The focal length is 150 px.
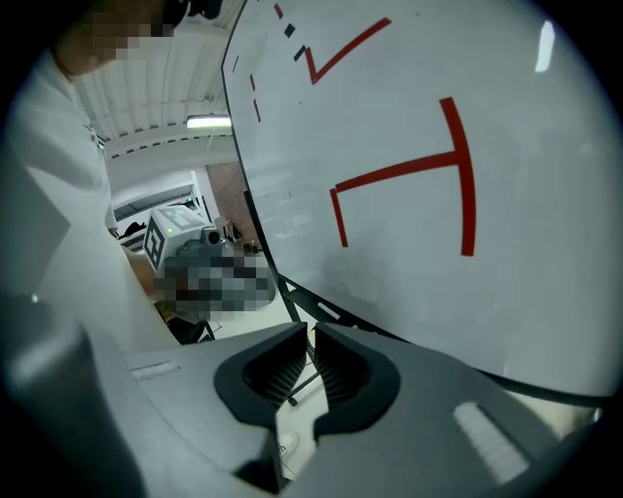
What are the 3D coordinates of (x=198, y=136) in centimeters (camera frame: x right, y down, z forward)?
(-189.3, -185.8, 171.6)

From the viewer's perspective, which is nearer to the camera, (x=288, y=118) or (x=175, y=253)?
(x=175, y=253)

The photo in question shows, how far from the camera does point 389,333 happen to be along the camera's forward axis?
18.8cm

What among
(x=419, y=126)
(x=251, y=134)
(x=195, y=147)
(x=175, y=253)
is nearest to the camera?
(x=419, y=126)

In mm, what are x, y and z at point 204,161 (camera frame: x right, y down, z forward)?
(-1862, -1504, 2002)

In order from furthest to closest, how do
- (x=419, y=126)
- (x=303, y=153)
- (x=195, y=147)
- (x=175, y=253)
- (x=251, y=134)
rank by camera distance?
1. (x=195, y=147)
2. (x=251, y=134)
3. (x=303, y=153)
4. (x=175, y=253)
5. (x=419, y=126)

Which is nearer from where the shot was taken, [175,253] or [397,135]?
[397,135]

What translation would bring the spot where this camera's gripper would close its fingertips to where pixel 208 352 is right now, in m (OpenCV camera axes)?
(-0.038, -0.008, -0.058)

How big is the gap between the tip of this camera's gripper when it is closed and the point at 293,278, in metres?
0.32

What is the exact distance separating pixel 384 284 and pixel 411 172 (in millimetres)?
128

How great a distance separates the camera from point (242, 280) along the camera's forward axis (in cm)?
16.0

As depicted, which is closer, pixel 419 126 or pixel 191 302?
pixel 419 126

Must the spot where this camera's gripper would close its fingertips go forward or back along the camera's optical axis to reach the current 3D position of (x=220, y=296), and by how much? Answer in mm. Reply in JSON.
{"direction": "forward", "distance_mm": 41}

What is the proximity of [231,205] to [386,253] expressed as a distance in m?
5.20

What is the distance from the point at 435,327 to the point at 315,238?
0.21 meters

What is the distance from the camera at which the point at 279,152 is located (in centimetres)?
23.6

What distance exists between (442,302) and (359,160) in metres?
0.17

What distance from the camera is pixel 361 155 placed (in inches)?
5.14

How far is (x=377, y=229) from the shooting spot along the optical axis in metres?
0.15

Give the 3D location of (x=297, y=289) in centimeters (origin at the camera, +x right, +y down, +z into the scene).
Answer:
(-4.2, 11.6, 40.5)

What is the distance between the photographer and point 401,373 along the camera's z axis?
1.55 inches

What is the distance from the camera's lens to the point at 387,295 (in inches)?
6.72

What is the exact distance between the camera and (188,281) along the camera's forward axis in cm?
14.2

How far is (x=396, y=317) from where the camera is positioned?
0.555 feet

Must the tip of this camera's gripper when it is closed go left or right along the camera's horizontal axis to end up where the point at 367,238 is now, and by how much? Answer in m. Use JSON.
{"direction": "right", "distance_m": 0.072}

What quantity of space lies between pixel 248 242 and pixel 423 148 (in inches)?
188.90

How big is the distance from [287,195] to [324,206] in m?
0.10
